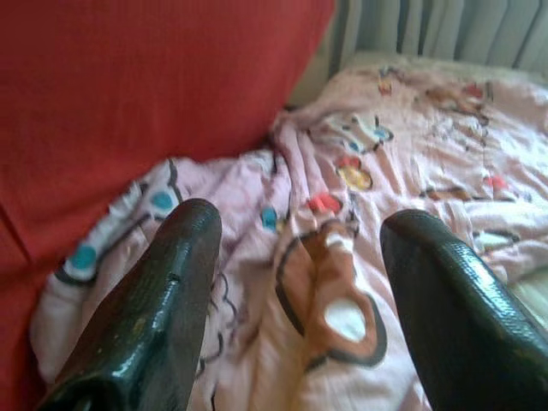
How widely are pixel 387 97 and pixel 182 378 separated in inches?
39.88

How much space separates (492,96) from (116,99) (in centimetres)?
103.2

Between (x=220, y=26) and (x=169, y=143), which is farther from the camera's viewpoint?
(x=169, y=143)

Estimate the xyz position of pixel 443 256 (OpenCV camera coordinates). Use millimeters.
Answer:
(35, 11, 71)

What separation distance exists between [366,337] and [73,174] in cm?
29.7

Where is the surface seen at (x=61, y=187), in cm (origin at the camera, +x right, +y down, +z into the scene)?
(-17.3, -1.4, 27.8)

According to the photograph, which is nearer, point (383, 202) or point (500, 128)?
point (383, 202)

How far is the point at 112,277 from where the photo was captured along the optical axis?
13.66 inches

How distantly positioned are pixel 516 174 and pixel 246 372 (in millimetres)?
672

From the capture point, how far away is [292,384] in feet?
1.028

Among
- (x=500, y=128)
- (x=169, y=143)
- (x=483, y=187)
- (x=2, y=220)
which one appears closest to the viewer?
(x=2, y=220)

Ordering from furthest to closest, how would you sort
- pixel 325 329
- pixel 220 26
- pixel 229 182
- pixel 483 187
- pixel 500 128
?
pixel 500 128 → pixel 483 187 → pixel 229 182 → pixel 220 26 → pixel 325 329

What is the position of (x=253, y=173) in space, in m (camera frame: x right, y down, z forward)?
(-0.033, -0.050, 0.535)

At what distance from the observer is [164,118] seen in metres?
0.378

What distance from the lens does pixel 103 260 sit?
1.155 feet

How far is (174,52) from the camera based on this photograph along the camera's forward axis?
0.315 m

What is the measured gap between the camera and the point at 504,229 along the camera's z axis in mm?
510

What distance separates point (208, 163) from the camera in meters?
0.540

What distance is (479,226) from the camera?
512 mm

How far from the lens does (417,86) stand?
1030 millimetres

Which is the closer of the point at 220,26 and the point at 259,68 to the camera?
the point at 220,26

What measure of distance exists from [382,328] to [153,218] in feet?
0.877

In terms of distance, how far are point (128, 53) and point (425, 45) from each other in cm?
138.1
